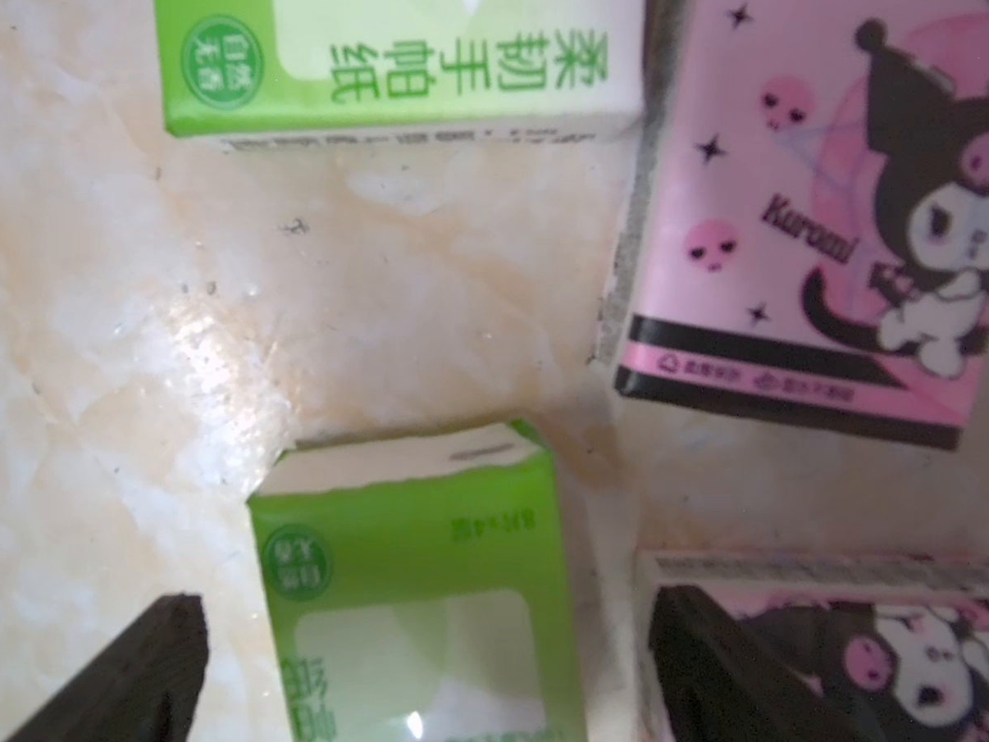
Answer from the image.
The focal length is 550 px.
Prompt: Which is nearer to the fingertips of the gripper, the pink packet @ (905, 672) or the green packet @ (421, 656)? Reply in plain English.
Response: Nearer: the green packet

